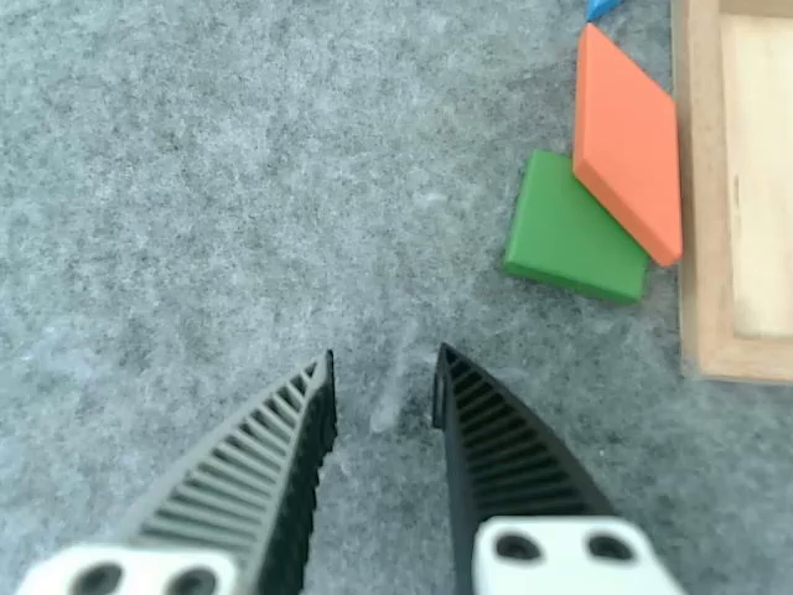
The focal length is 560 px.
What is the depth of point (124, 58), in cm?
16.8
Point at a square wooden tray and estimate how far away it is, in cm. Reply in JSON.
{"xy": [734, 44], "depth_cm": 16.8}
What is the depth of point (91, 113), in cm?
16.5
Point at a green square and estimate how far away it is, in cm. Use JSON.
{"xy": [568, 242], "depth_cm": 14.6}
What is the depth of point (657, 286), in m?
0.153
